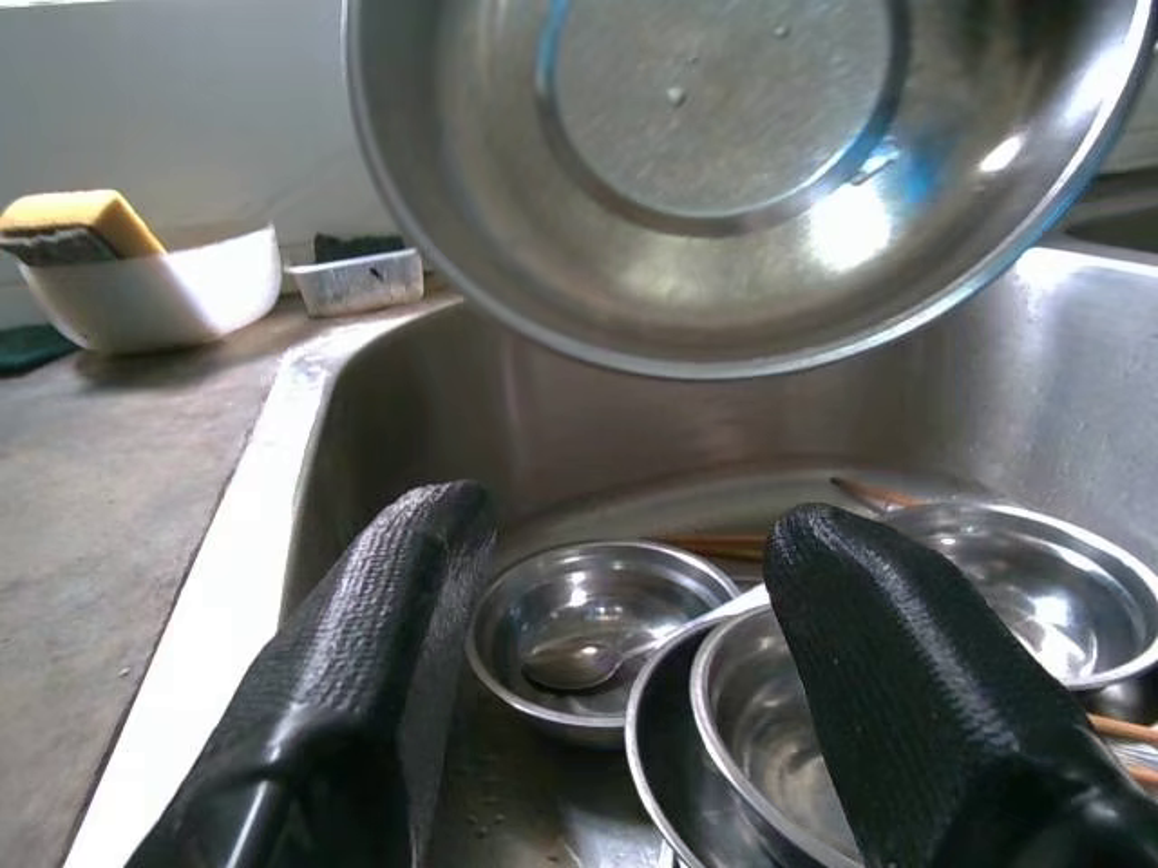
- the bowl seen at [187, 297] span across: 50mm.
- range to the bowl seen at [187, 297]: 394mm.
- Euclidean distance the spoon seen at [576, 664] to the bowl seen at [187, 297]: 288mm.
